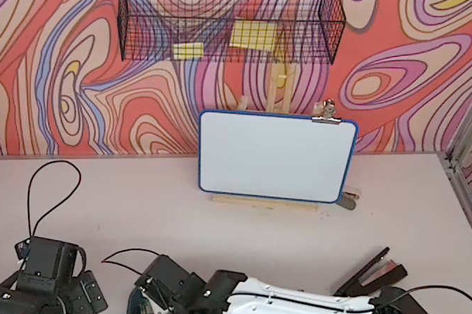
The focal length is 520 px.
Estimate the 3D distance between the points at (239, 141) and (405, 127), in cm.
49.0
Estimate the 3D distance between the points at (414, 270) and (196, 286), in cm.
52.9
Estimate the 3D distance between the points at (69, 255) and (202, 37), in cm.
57.2
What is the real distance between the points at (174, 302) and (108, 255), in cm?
18.1
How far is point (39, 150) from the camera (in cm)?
125.1
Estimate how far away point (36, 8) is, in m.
0.986
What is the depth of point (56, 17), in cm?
100.3
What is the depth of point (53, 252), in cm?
65.2
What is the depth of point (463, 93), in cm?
114.4
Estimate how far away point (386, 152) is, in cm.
126.8
